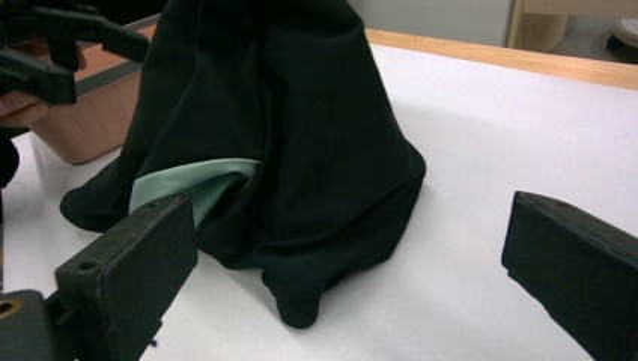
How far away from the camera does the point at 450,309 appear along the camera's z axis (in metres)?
0.177

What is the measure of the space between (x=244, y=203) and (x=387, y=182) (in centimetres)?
9.1

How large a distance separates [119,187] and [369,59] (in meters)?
0.195

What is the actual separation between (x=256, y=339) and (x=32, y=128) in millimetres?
343

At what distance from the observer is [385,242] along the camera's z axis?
210 millimetres

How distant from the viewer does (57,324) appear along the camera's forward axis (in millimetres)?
53

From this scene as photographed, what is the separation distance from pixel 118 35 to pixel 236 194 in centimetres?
18.3

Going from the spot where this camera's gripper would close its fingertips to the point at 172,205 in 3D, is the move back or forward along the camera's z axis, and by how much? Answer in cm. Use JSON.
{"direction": "back", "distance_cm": 3.0}

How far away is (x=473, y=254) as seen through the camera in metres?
0.199

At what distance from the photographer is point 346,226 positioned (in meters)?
0.204

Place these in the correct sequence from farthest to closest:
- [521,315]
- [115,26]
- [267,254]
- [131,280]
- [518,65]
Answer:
1. [518,65]
2. [115,26]
3. [267,254]
4. [521,315]
5. [131,280]

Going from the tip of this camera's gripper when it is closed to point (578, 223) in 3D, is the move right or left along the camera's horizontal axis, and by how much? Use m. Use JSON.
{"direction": "right", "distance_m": 0.048}

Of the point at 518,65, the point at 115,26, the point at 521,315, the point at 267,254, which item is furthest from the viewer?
the point at 518,65

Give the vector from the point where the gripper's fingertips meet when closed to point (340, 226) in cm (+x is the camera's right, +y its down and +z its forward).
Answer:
(0.5, 2.2, 8.6)

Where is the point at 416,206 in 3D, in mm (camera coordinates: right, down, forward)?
(71, 19, 236)

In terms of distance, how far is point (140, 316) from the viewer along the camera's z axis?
0.068 metres

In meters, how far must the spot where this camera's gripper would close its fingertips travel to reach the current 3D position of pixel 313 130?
0.085

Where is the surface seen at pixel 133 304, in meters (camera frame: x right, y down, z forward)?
(-0.037, 0.025, 0.065)

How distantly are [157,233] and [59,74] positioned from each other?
181 mm

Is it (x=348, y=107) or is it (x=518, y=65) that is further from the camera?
(x=518, y=65)

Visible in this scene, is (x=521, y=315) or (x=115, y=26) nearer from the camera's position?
(x=521, y=315)

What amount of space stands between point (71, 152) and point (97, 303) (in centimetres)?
39.8

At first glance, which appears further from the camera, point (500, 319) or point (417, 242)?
point (417, 242)

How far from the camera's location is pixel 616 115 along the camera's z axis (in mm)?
269

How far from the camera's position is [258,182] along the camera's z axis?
7.88 inches

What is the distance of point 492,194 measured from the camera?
0.760 feet

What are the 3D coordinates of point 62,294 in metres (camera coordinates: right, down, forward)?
(-0.044, 0.020, 0.056)
